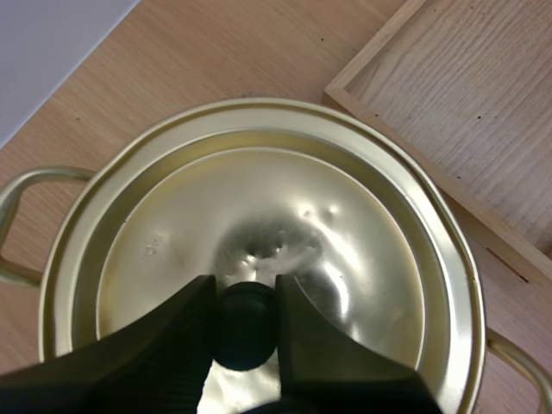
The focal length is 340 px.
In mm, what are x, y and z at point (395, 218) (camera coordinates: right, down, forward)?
(45, 5, 133)

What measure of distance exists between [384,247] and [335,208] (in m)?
0.03

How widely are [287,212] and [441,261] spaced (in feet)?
0.20

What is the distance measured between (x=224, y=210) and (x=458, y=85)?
0.16m

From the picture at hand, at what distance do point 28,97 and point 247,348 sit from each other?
8.81 inches

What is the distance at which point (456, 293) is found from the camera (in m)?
0.12

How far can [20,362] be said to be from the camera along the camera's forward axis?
0.21 m

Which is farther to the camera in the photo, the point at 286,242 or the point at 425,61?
the point at 425,61

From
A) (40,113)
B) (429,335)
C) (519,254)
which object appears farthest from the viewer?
(40,113)

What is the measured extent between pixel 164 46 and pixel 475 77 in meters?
0.20

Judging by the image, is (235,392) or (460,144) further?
(460,144)

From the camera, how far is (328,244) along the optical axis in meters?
0.14

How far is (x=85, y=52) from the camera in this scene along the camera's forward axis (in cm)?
22.8

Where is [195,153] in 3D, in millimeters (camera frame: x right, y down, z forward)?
(-37, -21, 141)

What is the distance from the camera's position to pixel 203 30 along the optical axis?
8.83 inches

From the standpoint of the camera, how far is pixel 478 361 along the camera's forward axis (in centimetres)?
11.8

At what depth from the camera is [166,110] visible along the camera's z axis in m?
0.22

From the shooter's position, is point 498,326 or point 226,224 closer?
point 226,224

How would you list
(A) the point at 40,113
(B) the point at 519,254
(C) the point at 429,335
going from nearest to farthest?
(C) the point at 429,335
(B) the point at 519,254
(A) the point at 40,113

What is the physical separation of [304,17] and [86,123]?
0.531ft

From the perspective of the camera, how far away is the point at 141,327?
0.281ft

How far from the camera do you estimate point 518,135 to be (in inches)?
7.57

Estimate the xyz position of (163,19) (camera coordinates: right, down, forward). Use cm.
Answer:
(-8.1, -12.7, 22.8)
